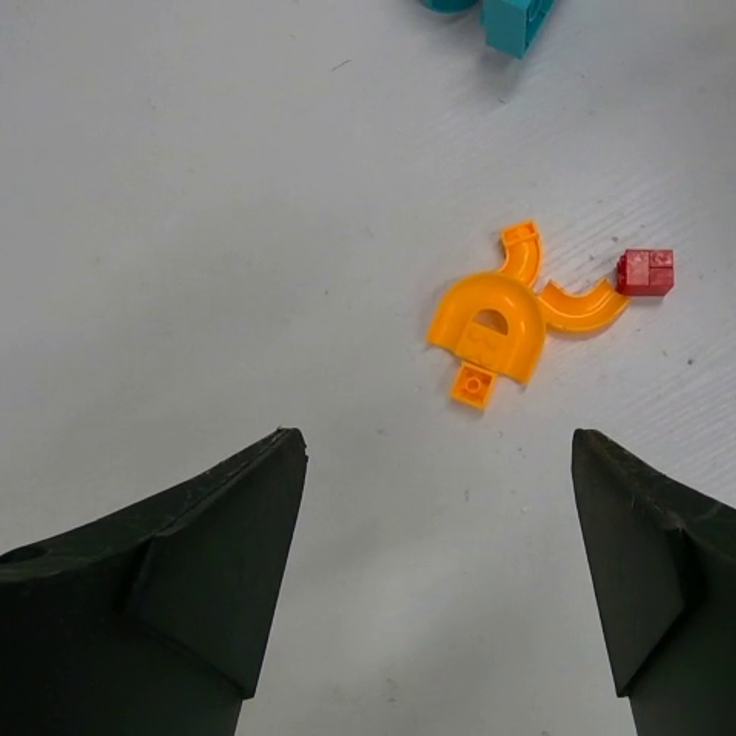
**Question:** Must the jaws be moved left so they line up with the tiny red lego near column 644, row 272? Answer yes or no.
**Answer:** No

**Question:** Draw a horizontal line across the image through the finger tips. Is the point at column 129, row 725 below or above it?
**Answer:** Below

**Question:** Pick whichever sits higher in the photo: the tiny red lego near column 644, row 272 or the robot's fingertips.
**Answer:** The tiny red lego near column 644, row 272

